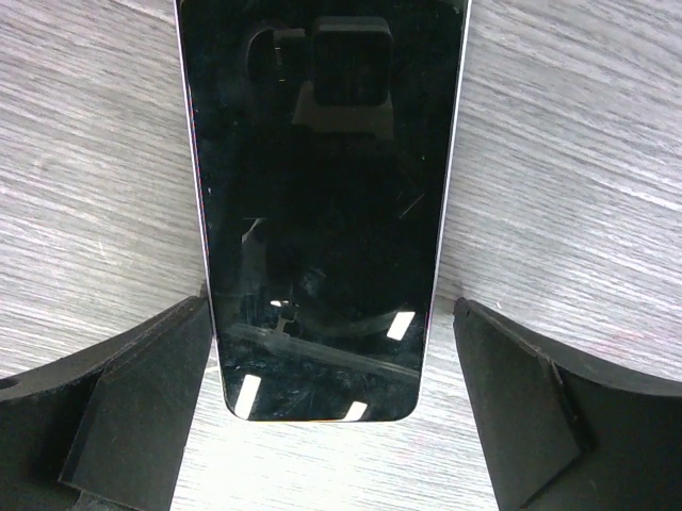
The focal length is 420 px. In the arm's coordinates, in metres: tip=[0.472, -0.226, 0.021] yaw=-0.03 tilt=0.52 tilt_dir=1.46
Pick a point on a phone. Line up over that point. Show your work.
Phone: at (321, 100)
Where the gripper would land: (332, 308)
Gap right in the image ≈ -0.003 m
Gap up in the image ≈ 0.069 m
Image right, in the arm's axes = (cos(yaw), sin(yaw)) = (cos(-0.03), sin(-0.03)) = (1.000, -0.030)
Image up, in the arm's axes = (-sin(yaw), cos(yaw)) = (0.030, 1.000)
Move = gap right × image right + gap up × image up = -0.003 × (1.000, -0.030) + 0.069 × (0.030, 1.000) = (-0.001, 0.069) m
Target = tip + move = (0.472, -0.226) + (-0.001, 0.069) = (0.471, -0.157) m
Distance to move = √((-0.001)² + 0.069²) = 0.069 m
Already lined up (within 0.02 m)? 0.069 ≥ 0.02, so no
